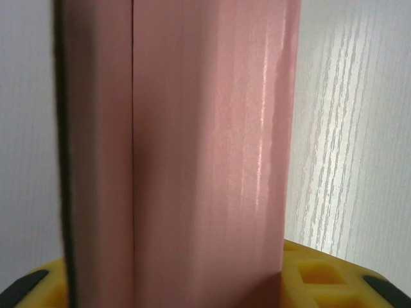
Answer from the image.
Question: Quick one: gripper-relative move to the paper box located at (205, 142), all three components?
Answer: 1 millimeter left, then 51 millimeters up, then 19 millimeters back

